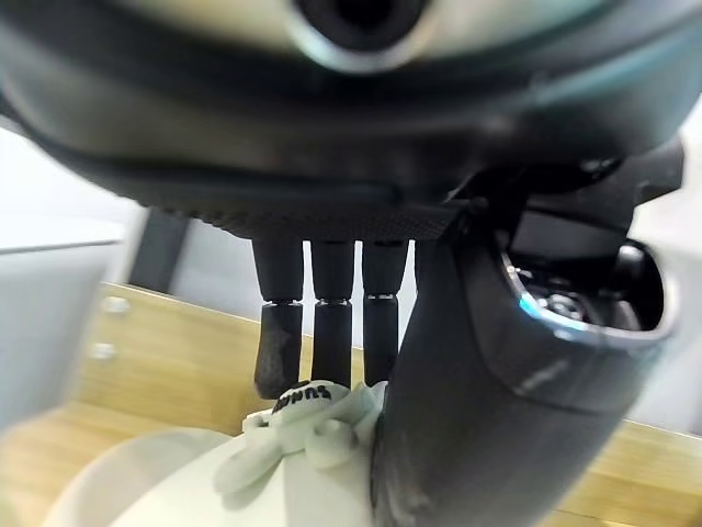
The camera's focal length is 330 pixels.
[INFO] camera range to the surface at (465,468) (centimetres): 6.3
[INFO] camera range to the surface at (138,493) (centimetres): 13.3
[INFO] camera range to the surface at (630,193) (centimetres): 5.4
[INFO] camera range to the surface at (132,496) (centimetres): 13.1
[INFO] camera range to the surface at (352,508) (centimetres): 8.0
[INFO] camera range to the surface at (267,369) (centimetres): 13.4
